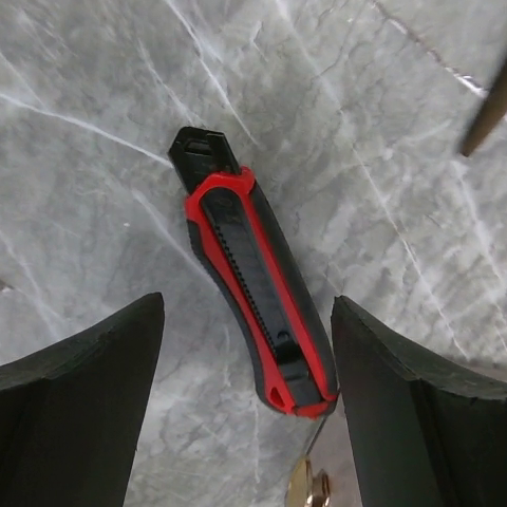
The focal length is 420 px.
Question: Is the red-black utility knife left or right of the gripper, and by how much?
Answer: right 0.004 m

Question: Report the distance the red-black utility knife lies ahead of the fingertips along the gripper's heading.
Answer: 0.013 m

